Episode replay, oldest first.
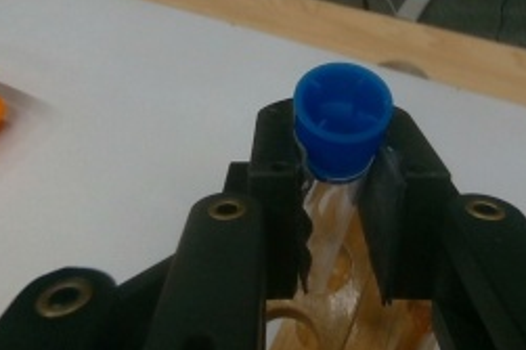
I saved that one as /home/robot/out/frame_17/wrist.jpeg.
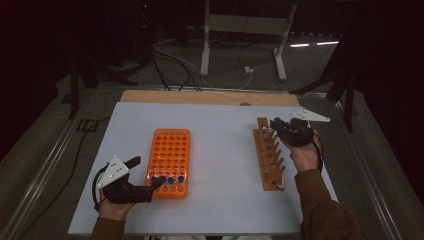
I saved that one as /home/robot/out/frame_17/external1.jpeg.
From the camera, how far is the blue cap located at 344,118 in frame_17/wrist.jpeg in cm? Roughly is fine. 9
